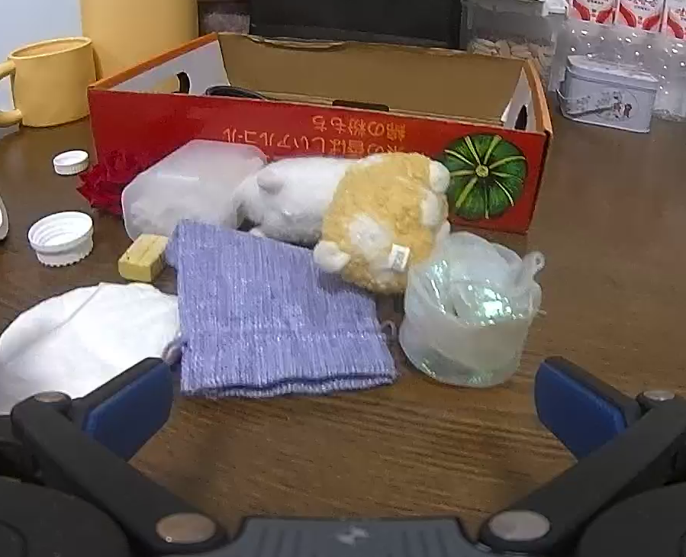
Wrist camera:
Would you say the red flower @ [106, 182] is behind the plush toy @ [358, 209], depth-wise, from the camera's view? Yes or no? Yes
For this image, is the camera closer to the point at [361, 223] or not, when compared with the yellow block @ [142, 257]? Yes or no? Yes
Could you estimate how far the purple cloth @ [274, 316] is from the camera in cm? Approximately 25.3 cm.
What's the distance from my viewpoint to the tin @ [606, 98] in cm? Approximately 55.2 cm.
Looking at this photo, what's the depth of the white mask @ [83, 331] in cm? Around 24.0 cm.
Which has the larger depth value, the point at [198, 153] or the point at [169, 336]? The more distant is the point at [198, 153].
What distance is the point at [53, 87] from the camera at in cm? Roughly 49.6 cm.
